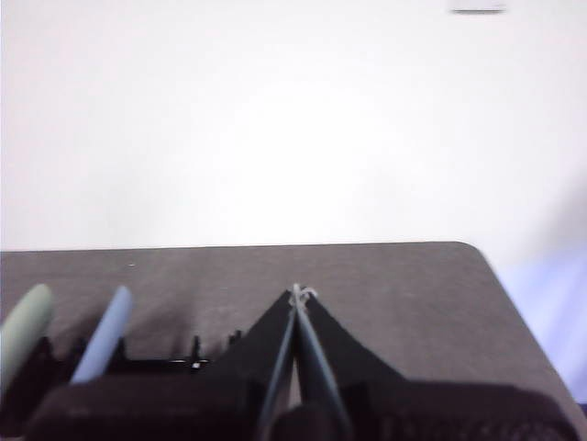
Where in the image do you see the green plate, and how far from the camera (in mm)?
23,332, 508 mm
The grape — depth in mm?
not in the image
Would you say the spot at 161,333 sits under 2000 mm away from the camera?
yep
